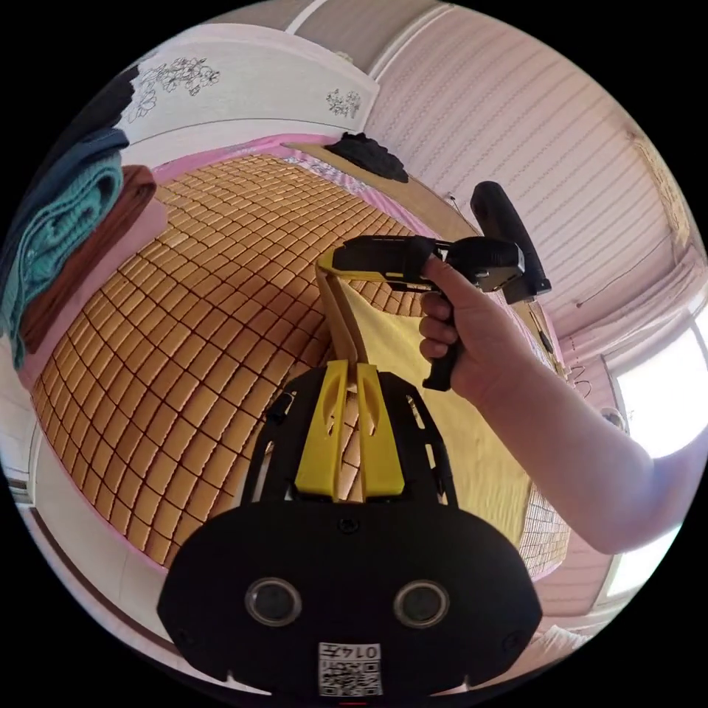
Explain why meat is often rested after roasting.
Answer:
Resting lets the juices settle and redistribute, so less liquid runs out when the meat is cut.
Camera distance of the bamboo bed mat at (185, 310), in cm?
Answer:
The camera is 21 cm from the bamboo bed mat at (185, 310).
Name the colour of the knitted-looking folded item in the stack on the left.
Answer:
It is teal.
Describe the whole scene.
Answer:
A fisheye view shows a bed covered with a tiled brown mat, with a stack of folded clothes on the left and a piece of yellow fabric near the middle. A black and yellow gripper is in the foreground, and a person's hand holds a second, similar device from the right. The room has pale pink striped walls and a bright window.
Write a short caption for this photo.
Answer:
Handling yellow fabric on a bed
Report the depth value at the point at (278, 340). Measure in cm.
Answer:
Depth: 26 cm.
